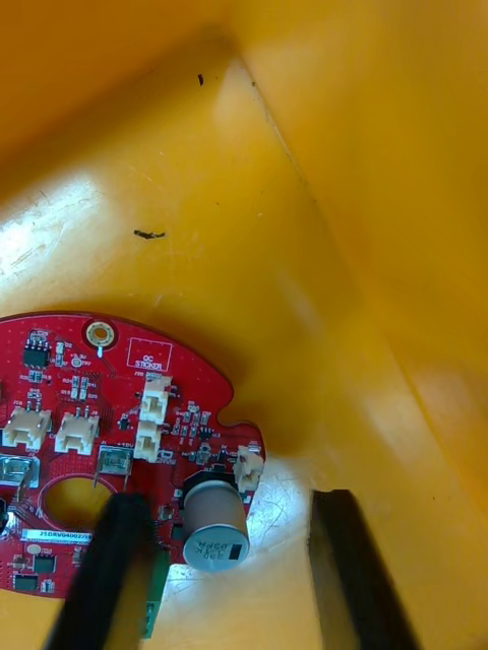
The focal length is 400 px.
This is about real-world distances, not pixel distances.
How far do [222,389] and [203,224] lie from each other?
0.137ft

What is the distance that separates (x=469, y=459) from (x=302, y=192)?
91mm

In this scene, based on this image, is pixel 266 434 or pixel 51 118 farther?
pixel 266 434

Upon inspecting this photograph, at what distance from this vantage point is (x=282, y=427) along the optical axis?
0.118m

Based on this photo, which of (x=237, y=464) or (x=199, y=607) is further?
(x=199, y=607)

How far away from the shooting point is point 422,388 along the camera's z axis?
4.50 inches

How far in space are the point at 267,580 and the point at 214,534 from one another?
0.055 m

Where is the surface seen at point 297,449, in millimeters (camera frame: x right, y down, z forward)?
(19, 41, 121)

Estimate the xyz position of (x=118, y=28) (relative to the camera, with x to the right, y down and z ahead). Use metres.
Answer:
(-0.023, -0.056, 0.078)

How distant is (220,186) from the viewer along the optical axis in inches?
3.97

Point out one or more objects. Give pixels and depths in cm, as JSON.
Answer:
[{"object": "circuit board", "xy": [92, 406], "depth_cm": 9.4}]

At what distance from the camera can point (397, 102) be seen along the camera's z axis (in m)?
0.060

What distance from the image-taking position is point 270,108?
0.319 feet

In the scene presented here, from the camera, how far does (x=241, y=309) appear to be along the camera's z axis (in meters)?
0.109

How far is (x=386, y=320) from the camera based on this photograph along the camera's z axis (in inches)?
4.29

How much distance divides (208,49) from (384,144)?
0.053 m

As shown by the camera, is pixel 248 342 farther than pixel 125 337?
Yes

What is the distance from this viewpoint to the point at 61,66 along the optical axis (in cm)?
7.7
